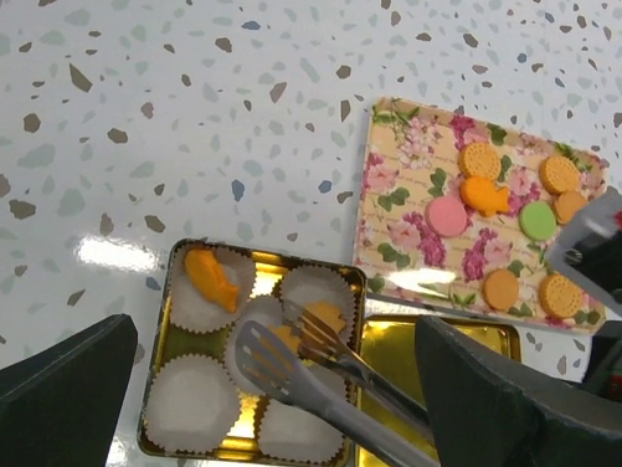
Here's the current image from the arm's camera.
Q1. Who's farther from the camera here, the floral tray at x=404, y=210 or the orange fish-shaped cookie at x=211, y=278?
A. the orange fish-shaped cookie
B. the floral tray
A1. B. the floral tray

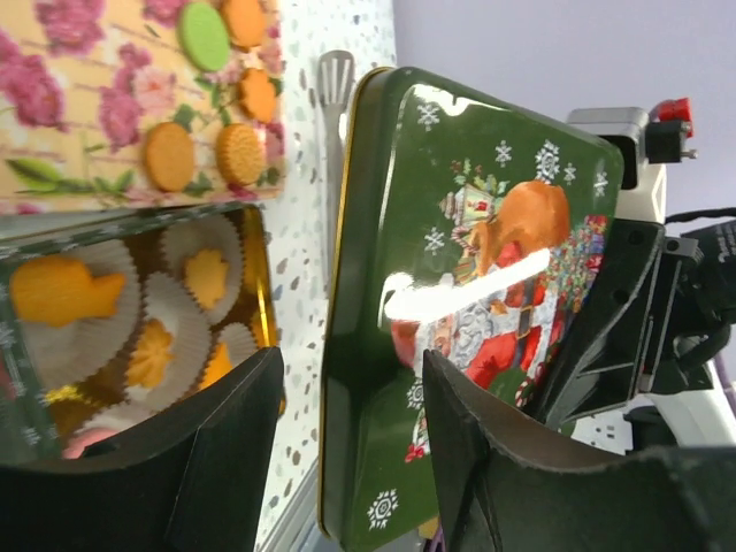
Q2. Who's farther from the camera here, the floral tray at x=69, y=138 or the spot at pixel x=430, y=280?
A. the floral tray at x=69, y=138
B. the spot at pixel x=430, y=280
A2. A. the floral tray at x=69, y=138

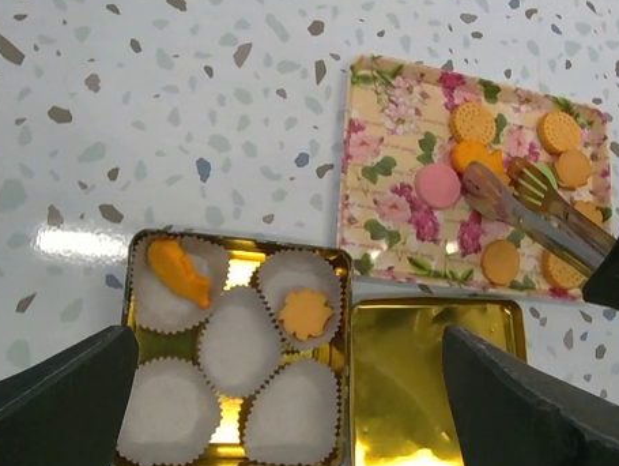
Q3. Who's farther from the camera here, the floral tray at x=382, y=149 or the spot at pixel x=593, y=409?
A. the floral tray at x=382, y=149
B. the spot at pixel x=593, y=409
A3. A. the floral tray at x=382, y=149

